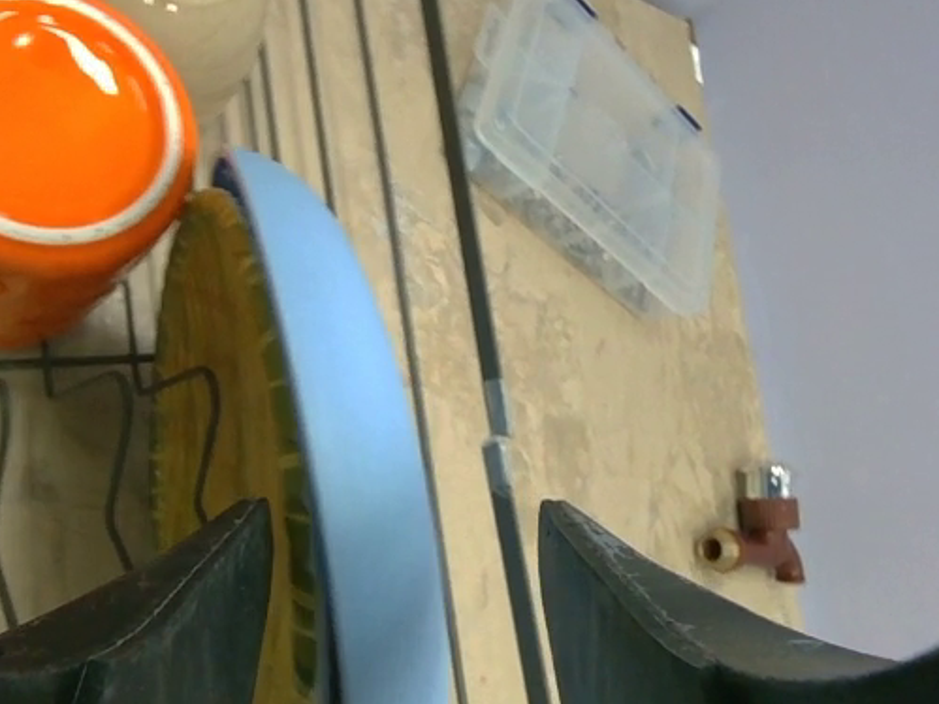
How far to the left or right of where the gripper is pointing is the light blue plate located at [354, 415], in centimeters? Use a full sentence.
To be in line with the light blue plate located at [354, 415], the fingertips should slide 0.9 cm left.
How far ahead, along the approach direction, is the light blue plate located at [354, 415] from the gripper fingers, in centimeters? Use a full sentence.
The axial distance from the jaws to the light blue plate located at [354, 415] is 1.7 cm.
